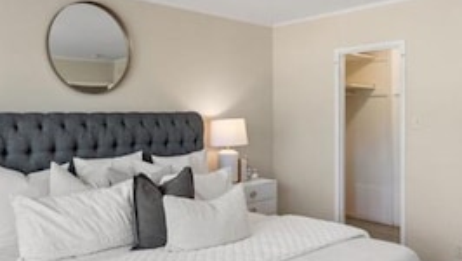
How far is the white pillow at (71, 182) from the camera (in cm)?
283.9
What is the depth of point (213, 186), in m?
3.137
